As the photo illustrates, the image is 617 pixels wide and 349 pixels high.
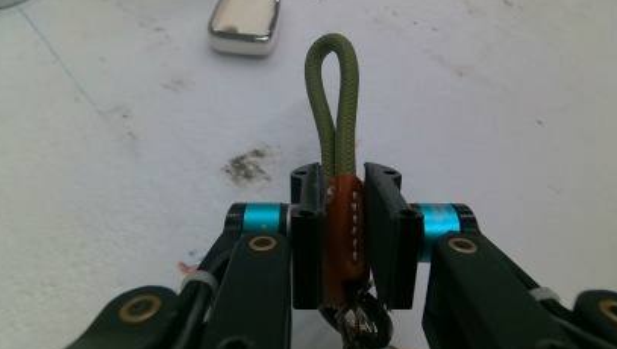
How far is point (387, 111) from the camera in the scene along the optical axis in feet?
0.61

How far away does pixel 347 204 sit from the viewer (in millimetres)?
96

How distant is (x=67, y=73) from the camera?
19.3cm

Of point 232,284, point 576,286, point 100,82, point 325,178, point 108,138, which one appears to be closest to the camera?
point 232,284

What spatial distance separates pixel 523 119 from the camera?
18.6 centimetres

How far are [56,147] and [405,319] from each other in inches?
7.09

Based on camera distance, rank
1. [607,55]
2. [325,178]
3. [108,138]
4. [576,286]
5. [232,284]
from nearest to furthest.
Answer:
[232,284] < [325,178] < [576,286] < [108,138] < [607,55]

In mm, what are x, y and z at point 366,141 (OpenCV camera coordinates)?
(30, -17, 173)

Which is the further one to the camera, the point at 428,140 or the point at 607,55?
the point at 607,55

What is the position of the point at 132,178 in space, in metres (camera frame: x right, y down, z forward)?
(-0.084, 0.002, 0.157)

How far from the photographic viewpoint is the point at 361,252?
9.3 cm

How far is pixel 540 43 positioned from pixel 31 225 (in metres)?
0.31

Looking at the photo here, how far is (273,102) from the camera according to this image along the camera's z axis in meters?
0.18

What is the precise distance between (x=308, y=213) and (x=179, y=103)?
0.13 meters

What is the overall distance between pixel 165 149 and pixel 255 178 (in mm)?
49

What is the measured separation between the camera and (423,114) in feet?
0.61

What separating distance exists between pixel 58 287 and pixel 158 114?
0.09 meters

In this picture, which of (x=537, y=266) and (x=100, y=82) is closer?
(x=537, y=266)

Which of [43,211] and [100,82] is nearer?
[43,211]

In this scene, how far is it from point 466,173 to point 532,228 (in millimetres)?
38

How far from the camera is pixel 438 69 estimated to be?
20.6 centimetres

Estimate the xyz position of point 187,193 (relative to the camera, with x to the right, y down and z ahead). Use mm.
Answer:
(-56, 9, 153)

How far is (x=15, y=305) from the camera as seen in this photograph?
0.13 m
